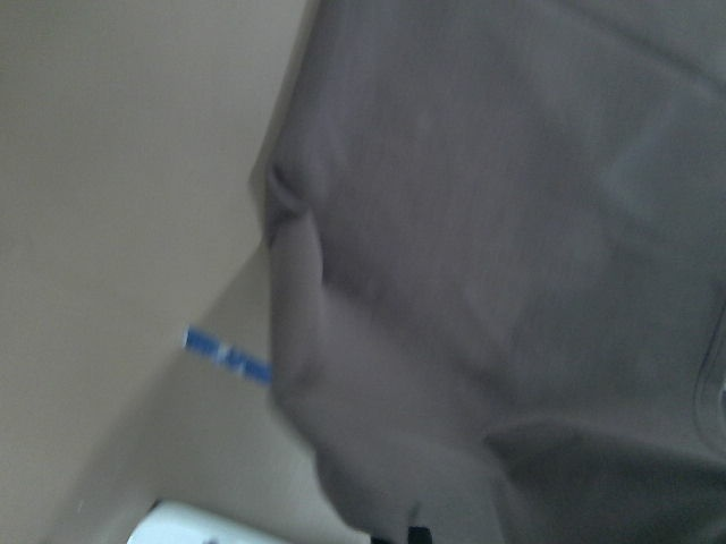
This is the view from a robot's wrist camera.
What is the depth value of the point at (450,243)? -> Roughly 30.7 centimeters.
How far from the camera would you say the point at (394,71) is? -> Roughly 28.6 centimeters.
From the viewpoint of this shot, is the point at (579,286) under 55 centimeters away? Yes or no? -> Yes.
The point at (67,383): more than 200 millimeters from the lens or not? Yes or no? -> Yes.
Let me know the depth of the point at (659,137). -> Roughly 33.2 centimeters.
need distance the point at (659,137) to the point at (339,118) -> Roughly 20.6 centimeters.
